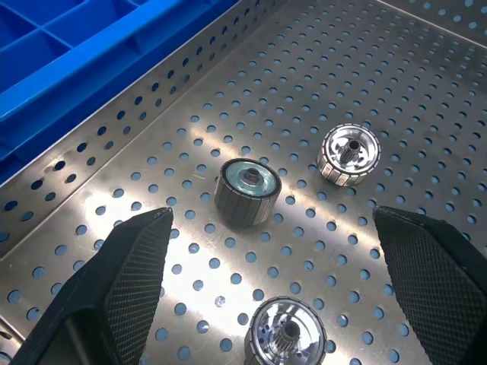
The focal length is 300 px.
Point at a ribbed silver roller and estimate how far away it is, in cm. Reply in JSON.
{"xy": [348, 155], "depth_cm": 21.1}
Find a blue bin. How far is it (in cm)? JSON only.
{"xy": [71, 53], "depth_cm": 17.8}
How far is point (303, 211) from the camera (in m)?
0.221
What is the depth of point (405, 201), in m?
0.233
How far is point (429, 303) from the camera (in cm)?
7.3
